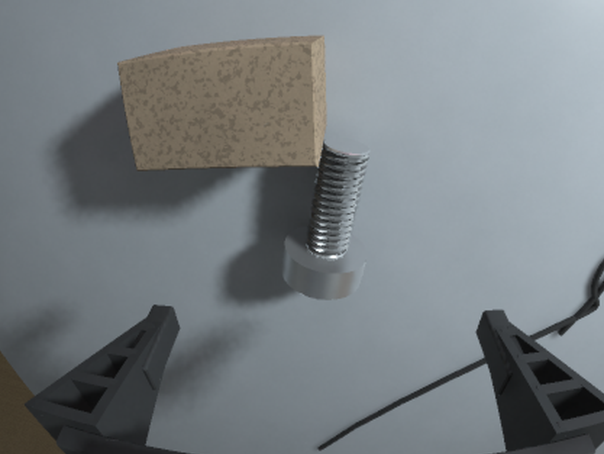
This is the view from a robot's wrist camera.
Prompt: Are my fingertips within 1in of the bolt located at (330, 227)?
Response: No

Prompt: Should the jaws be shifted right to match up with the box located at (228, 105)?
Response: No

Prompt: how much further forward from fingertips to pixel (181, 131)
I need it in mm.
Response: Around 29mm

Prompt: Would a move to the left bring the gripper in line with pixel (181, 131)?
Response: Yes

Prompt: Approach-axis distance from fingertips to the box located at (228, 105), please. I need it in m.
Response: Around 0.029m

